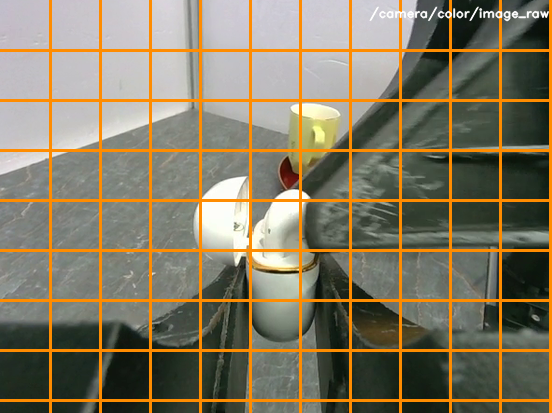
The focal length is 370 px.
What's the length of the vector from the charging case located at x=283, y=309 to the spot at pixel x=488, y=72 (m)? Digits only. 0.085
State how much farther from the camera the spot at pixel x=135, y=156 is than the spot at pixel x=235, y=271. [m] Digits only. 0.559
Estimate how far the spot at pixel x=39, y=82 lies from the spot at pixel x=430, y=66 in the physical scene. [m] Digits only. 0.686
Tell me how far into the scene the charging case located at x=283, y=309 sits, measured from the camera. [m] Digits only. 0.106
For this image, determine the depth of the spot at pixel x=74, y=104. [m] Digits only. 0.688
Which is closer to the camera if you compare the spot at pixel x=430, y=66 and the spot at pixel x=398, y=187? spot at pixel x=398, y=187
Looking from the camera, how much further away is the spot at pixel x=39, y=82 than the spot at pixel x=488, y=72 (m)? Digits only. 0.530
